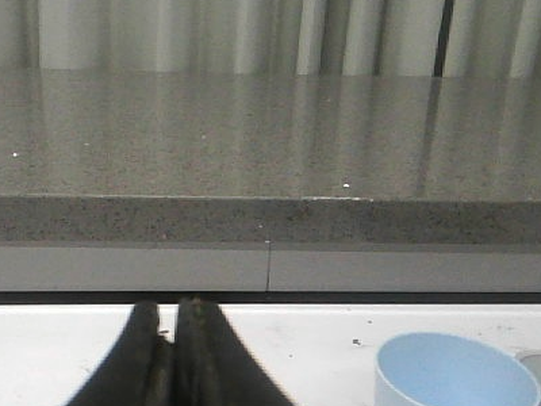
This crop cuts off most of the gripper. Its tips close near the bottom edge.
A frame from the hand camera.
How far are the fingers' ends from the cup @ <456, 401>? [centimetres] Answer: 30
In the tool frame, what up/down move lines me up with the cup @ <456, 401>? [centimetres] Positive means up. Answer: -16
